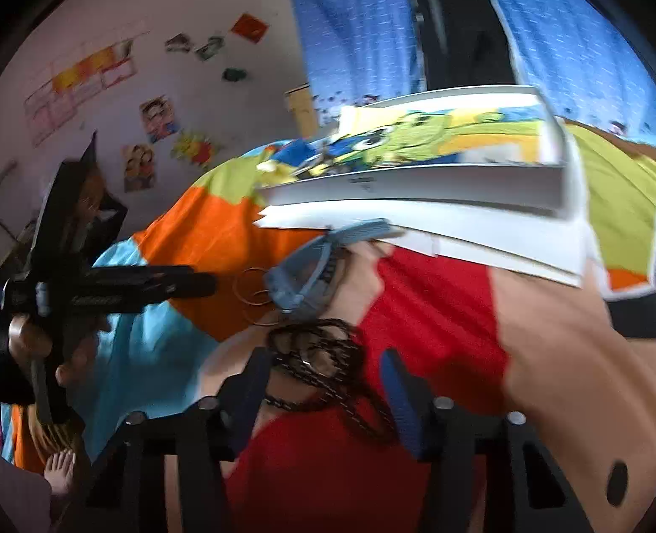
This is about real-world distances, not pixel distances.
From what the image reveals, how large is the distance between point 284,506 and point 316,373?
0.09 meters

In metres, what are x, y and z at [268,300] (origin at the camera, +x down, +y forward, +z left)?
(0.031, 0.235, 0.055)

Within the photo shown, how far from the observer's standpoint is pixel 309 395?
142 mm

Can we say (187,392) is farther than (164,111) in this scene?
No

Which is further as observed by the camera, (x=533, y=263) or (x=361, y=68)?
(x=361, y=68)

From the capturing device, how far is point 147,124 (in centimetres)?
138.5

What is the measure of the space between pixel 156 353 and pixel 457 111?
0.46 metres

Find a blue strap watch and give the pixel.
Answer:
(302, 276)

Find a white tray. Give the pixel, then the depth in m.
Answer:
[414,183], 0.183 m

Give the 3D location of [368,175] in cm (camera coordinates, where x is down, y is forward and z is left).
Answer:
(-7.4, 20.2, -3.3)

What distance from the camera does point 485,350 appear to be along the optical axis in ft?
0.41

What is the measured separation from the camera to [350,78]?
982mm

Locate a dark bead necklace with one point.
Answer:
(321,361)

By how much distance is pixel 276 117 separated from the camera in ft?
6.97

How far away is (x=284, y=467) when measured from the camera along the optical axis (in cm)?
9.6

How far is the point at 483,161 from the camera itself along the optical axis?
131mm

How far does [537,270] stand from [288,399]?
18.7 centimetres

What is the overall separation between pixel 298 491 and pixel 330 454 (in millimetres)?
27

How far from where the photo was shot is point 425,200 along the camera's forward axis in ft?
0.64

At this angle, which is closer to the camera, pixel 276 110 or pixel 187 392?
pixel 187 392
